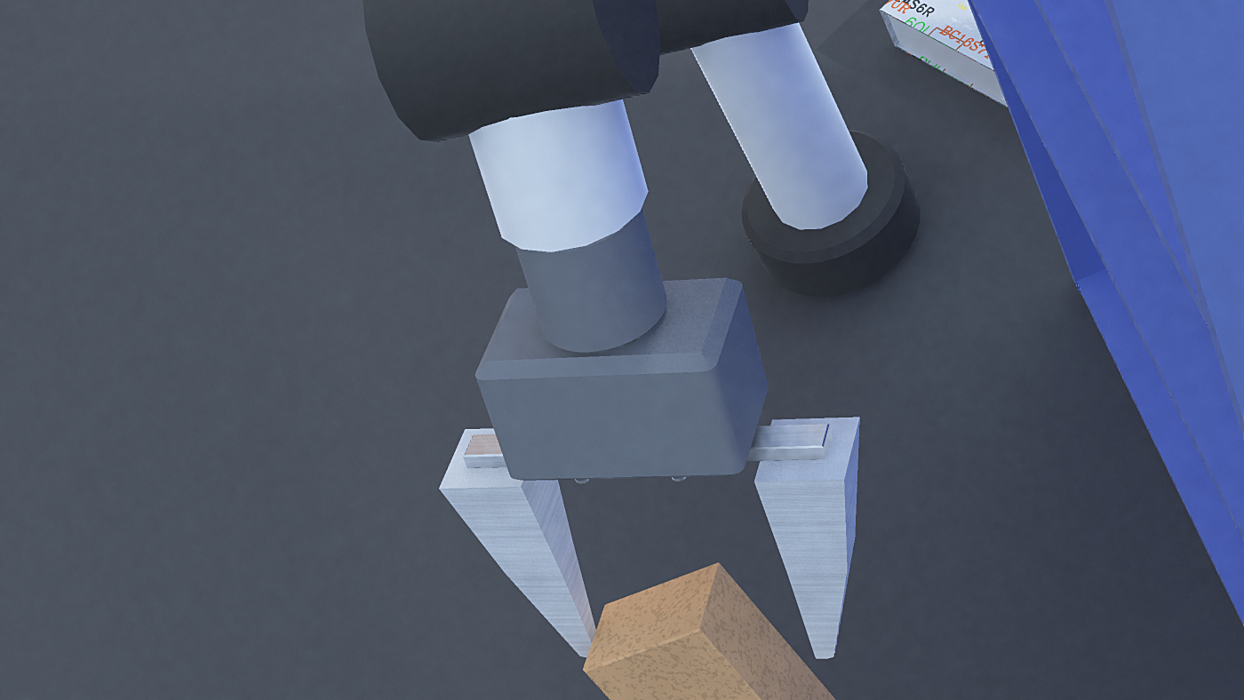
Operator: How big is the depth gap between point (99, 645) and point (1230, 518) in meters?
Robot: 0.21 m.
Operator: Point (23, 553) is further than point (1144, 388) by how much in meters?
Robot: 0.22 m.
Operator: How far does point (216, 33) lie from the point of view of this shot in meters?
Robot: 1.48 m.
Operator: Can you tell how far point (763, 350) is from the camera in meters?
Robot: 1.16 m.
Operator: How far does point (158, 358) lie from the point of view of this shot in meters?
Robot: 1.32 m.
